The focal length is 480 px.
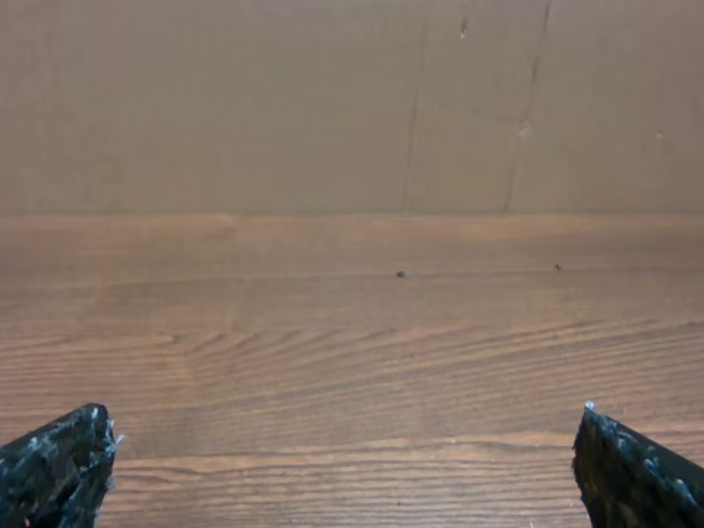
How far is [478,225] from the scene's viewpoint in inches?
24.04

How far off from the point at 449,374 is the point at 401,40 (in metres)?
0.383

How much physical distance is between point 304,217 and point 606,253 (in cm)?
36.6

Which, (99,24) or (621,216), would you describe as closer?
(99,24)

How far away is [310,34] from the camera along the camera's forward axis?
1.728ft

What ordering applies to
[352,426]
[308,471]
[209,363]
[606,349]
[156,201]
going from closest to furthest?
[308,471] < [352,426] < [209,363] < [606,349] < [156,201]

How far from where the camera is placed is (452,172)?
62.1 cm

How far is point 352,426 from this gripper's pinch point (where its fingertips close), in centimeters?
23.1

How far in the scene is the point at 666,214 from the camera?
2.209 ft

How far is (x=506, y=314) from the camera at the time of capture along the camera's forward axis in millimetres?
437

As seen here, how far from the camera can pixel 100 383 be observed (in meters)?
0.335

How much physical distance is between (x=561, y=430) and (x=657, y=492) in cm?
27.7

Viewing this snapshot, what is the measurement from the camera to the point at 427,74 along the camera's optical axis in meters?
0.562

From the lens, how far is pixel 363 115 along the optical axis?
57.4cm

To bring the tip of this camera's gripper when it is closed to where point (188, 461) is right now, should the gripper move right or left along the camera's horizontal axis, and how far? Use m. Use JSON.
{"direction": "left", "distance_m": 0.097}

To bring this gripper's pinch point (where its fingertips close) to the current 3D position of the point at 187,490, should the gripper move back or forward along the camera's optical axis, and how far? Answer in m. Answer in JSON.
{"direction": "forward", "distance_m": 0.172}

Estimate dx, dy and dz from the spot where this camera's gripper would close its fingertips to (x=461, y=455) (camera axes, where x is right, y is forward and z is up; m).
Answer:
(0.070, 0.203, -0.086)

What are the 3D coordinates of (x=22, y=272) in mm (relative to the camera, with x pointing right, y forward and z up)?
(-320, 460, -8)

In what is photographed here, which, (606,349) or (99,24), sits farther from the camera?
(99,24)

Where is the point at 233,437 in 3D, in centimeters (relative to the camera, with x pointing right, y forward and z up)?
(-7.5, 30.1, -11.0)

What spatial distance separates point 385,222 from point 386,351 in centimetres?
25.4

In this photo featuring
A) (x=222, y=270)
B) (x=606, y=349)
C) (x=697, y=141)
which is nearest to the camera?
(x=606, y=349)

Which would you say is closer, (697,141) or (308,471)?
(308,471)

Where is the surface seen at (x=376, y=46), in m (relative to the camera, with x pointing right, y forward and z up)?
(0.028, 0.540, 0.247)

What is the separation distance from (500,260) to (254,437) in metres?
0.341

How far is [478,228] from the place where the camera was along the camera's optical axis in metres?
0.601

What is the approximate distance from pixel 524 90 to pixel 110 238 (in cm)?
51.8
